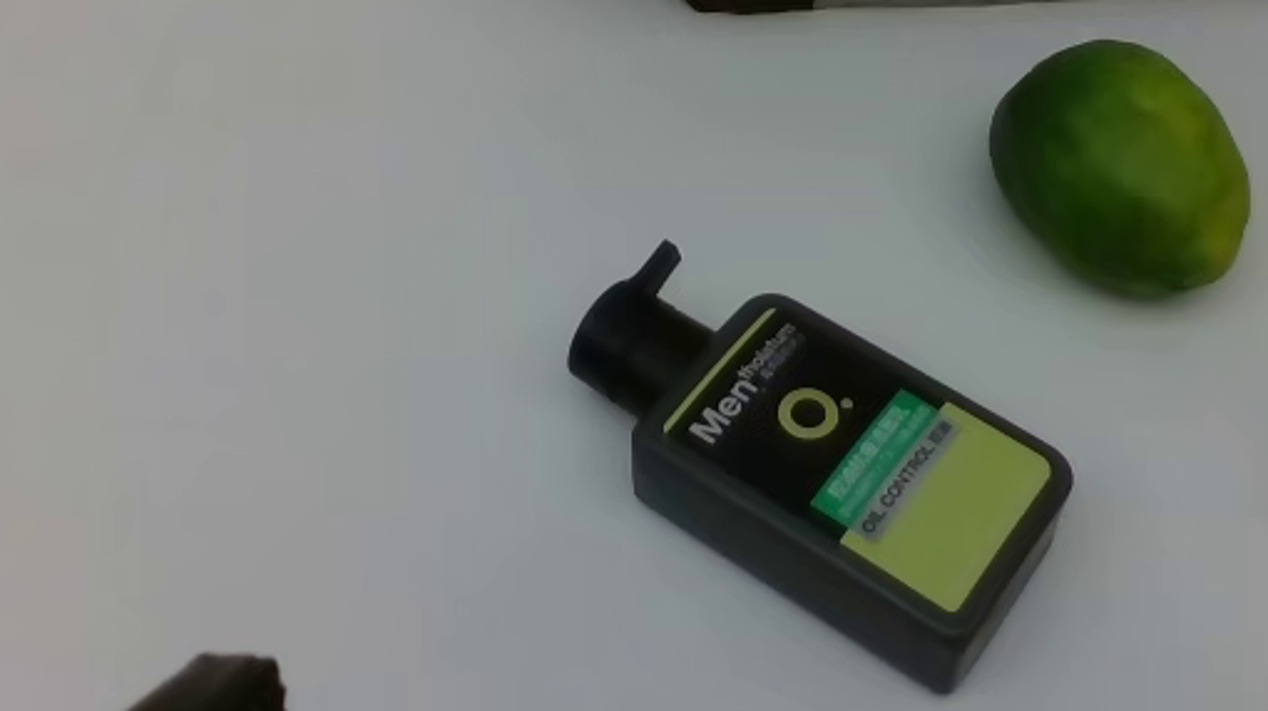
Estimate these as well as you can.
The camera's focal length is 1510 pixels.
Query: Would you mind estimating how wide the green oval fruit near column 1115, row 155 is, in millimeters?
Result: Looks like 83 mm.
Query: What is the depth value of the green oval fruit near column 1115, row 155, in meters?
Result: Approximately 0.444 m.
